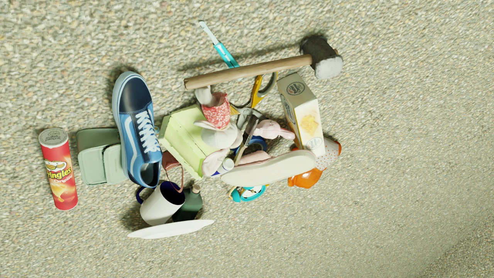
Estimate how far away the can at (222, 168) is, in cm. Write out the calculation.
Opposite edges: (229, 157), (213, 177)
True span parallel to the image plane: about 6.5 cm
Span in pixels = sqrt((229 - 213)^2 + (177 - 157)^2) = 26 px
Focal length: about 350 px
Distance = focal length * true span / span in pixels = 350 * 6.5 / 26 = 87.5 cm
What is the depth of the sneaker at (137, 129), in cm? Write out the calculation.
Opposite edges: (127, 71), (146, 187)
True span parallel to the image plane: about 23.4 cm
Span in pixels = sqrt((146 - 127)^2 + (187 - 71)^2) = 118 px
Distance = focal length * true span / span in pixels = 350 * 23.4 / 118 = 69.4 cm
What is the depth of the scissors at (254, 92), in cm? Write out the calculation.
Opposite edges: (195, 96), (277, 78)
True span parallel to the image plane: about 19.5 cm
Span in pixels = sqrt((277 - 195)^2 + (96 - 78)^2) = 84 px
Distance = focal length * true span / span in pixels = 350 * 19.5 / 84 = 81.2 cm
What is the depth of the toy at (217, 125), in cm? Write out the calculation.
Opposite edges: (197, 88), (212, 175)
True span parallel to the image plane: about 18.9 cm
Span in pixels = sqrt((212 - 197)^2 + (175 - 88)^2) = 88 px
Distance = focal length * true span / span in pixels = 350 * 18.9 / 88 = 75.2 cm
